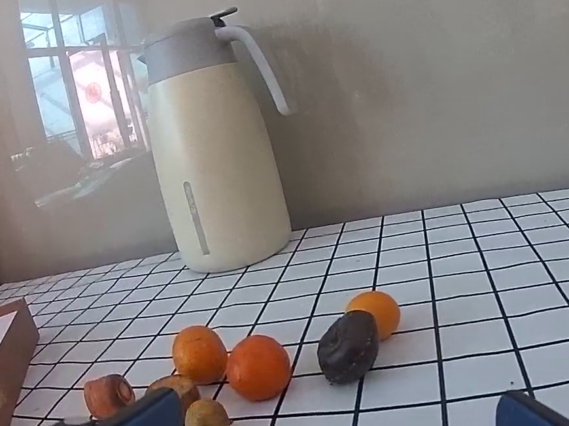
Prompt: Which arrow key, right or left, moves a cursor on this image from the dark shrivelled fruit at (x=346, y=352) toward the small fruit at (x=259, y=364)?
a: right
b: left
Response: b: left

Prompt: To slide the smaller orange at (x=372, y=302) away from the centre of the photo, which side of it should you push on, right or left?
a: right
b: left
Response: b: left

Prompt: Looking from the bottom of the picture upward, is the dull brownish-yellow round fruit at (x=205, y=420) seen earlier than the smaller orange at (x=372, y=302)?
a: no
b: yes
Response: b: yes

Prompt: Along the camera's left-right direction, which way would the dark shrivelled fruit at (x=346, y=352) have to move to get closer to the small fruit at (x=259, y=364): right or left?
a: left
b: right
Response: a: left

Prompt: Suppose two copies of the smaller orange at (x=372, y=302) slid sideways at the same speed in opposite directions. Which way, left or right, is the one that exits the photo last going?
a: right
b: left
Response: b: left

